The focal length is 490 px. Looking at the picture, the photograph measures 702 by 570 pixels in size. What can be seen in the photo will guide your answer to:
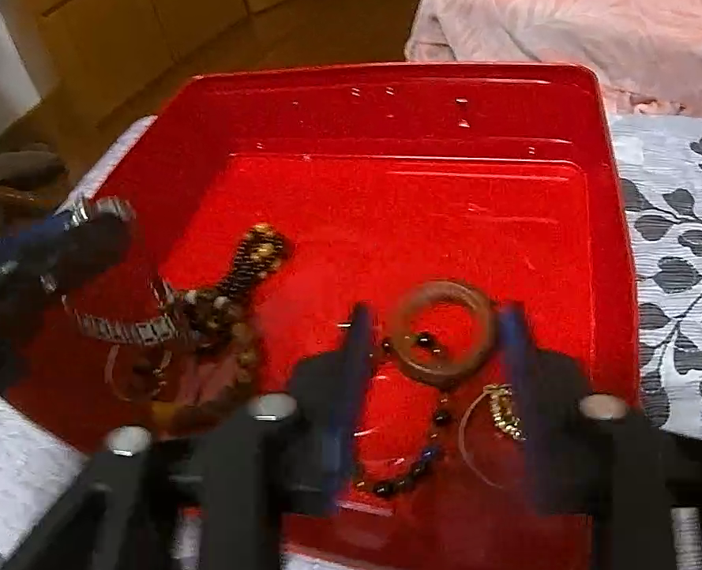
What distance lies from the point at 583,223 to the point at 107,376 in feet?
0.873

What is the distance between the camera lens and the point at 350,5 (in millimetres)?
1605

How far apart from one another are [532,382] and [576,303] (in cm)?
14.1

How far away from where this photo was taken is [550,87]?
0.713 feet

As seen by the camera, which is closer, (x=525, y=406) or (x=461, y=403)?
(x=525, y=406)

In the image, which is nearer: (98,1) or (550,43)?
(550,43)

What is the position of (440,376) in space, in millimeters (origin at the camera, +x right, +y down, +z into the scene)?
(22, 24, 122)

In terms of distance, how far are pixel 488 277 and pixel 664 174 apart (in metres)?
0.128

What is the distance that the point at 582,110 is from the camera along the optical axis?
21.7 cm

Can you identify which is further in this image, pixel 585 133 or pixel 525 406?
pixel 585 133

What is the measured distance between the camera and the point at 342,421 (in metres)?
0.081

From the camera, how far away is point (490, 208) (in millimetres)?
252

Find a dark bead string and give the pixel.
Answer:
(413,464)

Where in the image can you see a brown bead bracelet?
[247, 267]

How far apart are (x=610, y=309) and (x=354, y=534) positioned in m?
0.133

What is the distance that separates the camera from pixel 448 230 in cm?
25.0

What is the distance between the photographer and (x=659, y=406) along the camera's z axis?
6.55 inches

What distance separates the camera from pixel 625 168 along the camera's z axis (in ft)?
0.797

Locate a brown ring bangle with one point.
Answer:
(442, 331)

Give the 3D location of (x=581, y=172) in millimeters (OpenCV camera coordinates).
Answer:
(129, -61, 246)
